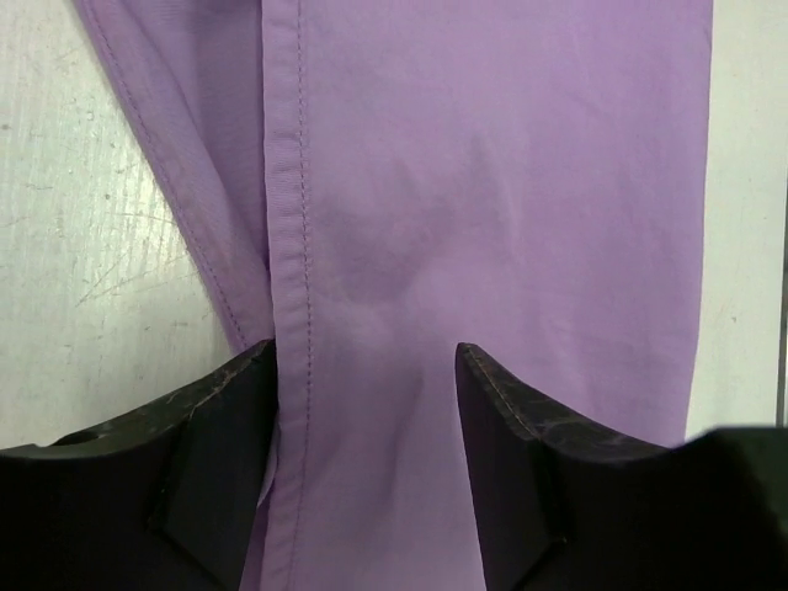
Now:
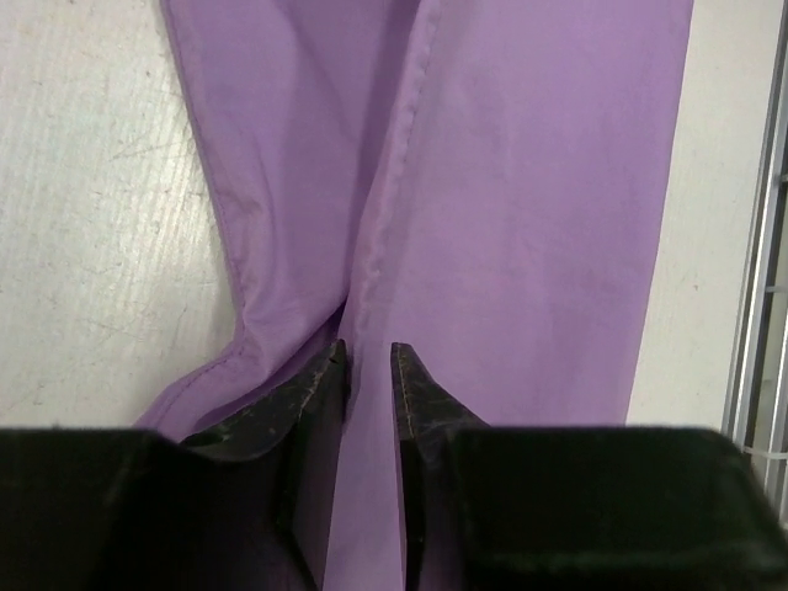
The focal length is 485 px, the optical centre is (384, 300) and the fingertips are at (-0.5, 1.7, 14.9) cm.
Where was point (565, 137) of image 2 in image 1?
[578, 201]
